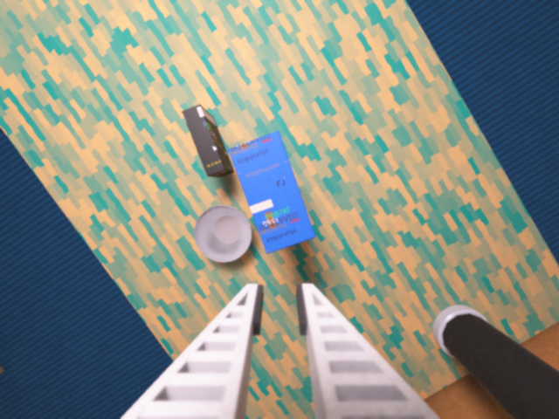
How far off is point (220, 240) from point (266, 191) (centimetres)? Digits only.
23.4

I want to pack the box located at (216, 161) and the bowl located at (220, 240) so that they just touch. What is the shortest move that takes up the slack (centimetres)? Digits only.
4.4

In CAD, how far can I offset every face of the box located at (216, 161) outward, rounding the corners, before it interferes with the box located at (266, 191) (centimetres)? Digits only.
3.2

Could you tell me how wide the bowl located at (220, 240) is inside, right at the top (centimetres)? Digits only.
8.8

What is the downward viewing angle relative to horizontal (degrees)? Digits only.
84

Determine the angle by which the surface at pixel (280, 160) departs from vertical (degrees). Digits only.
90

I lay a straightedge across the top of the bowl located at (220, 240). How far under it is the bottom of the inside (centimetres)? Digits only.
3.8

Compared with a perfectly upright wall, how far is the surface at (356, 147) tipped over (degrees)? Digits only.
90

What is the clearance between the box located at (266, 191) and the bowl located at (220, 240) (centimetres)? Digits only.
3.2

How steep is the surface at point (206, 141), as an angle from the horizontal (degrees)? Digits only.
0

